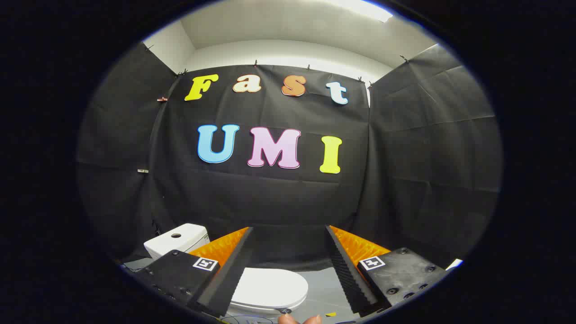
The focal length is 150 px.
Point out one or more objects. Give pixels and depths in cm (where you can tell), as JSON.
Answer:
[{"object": "black cloth wall", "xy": [274, 198], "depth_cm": 92.8}, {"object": "toilet lid", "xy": [270, 287]}, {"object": "floor", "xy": [326, 292]}, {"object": "white tank", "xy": [177, 241]}]

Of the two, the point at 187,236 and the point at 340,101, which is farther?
the point at 340,101

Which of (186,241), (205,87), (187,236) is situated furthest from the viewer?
(205,87)

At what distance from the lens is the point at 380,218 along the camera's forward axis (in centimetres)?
83.7

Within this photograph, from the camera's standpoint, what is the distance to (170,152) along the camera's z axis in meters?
0.838

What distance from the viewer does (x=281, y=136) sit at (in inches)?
38.03

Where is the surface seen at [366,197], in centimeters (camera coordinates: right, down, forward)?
(55.4, 25.2, 97.1)

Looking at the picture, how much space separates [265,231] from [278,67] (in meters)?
1.509

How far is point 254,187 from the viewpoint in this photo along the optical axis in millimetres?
913

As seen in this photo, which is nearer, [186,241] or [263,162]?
[186,241]

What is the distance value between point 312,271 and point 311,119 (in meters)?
1.429

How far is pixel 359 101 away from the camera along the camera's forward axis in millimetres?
1091

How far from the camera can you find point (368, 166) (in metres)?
1.019

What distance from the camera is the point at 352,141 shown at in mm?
1042

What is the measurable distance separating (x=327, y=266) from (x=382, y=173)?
40.00 inches

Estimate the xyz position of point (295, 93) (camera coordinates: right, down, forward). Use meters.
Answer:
(0.027, -0.666, 1.010)

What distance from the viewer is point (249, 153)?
92.6cm

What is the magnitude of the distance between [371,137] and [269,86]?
938 millimetres
